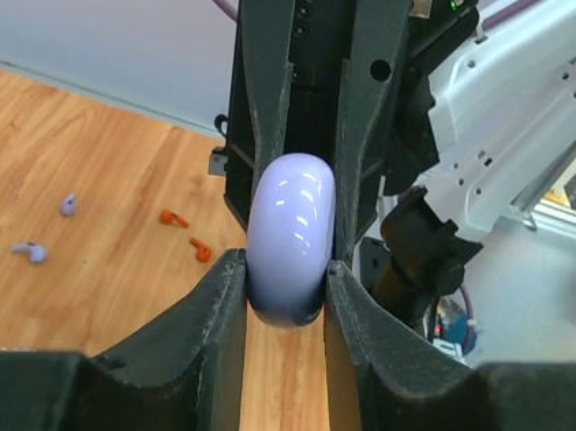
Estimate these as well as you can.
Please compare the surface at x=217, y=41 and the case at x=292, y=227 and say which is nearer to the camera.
The case at x=292, y=227.
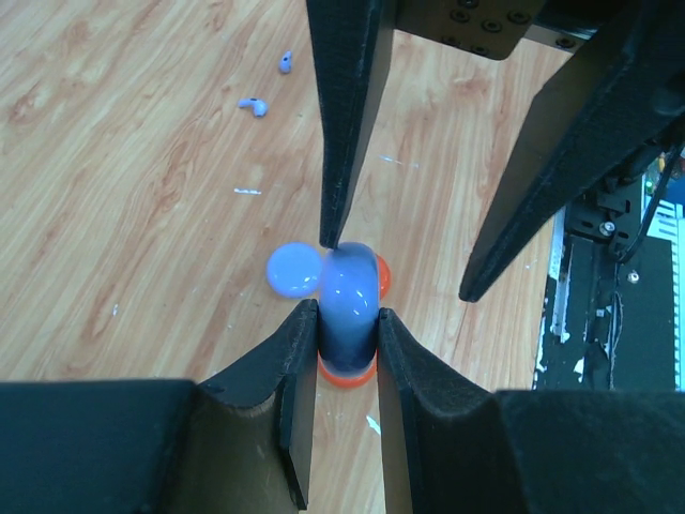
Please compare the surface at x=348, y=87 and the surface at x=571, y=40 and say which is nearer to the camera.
The surface at x=348, y=87.
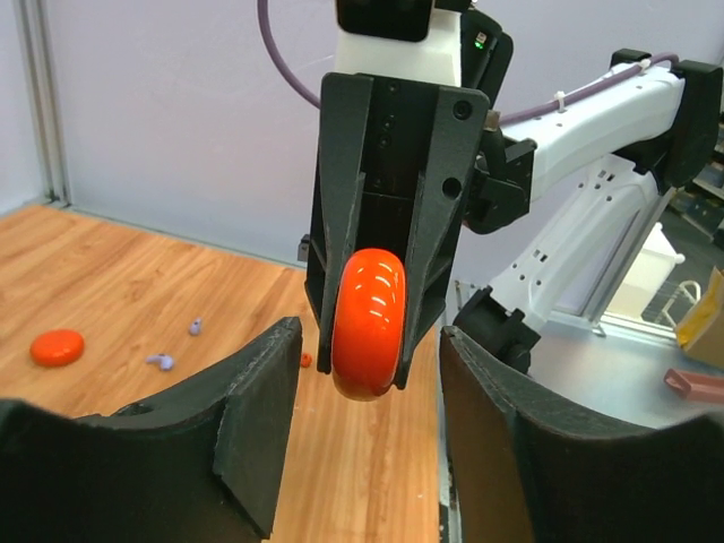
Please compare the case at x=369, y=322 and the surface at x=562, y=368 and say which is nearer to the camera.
The case at x=369, y=322.
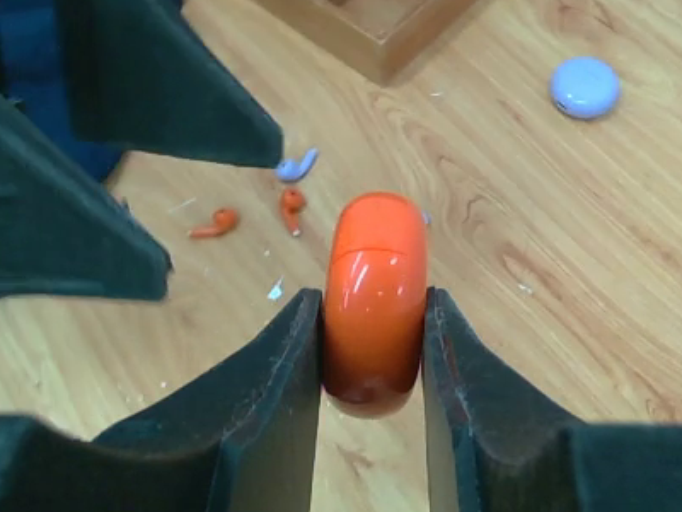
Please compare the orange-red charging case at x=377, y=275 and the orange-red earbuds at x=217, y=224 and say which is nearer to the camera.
The orange-red charging case.
